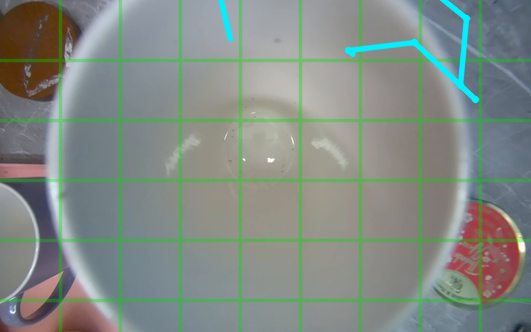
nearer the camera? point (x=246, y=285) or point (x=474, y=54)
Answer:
point (x=246, y=285)
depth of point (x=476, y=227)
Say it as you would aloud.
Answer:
eighteen centimetres
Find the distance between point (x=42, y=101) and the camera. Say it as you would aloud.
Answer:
twenty-three centimetres
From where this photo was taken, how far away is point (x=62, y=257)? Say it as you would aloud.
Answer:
sixteen centimetres
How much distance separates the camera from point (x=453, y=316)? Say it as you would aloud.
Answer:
twenty-one centimetres
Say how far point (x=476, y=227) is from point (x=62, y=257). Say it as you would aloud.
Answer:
thirty-seven centimetres
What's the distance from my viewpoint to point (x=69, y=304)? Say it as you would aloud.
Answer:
twenty-two centimetres
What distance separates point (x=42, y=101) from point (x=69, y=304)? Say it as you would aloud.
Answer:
twenty-three centimetres
